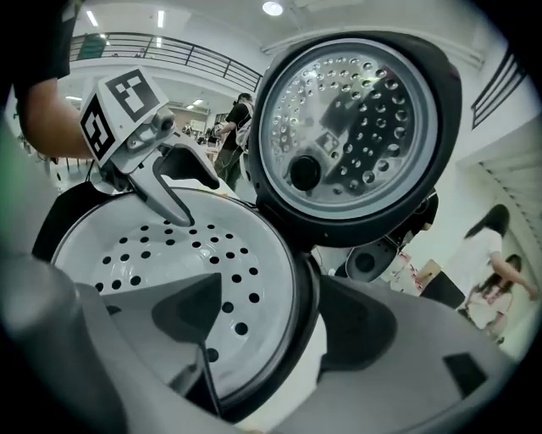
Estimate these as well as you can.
**Question:** What's the distance to the surface at column 179, row 164 from the camera position? Answer in centimeters. Leave out the unit.
**Answer:** 15.7

**Question:** So how much further back is the surface at column 257, row 118 than the surface at column 318, row 127, then? Answer in centimeters. Leave out the unit.
**Answer:** 5.8

**Question:** Camera-wise, the surface at column 359, row 117 or the surface at column 326, row 174, which is closer?
**Answer:** surface at column 359, row 117

**Question:** Relative to the surface at column 346, row 161, how far back does the surface at column 259, row 109 sit? Answer in centimeters. Leave out the unit.
**Answer:** 6.0

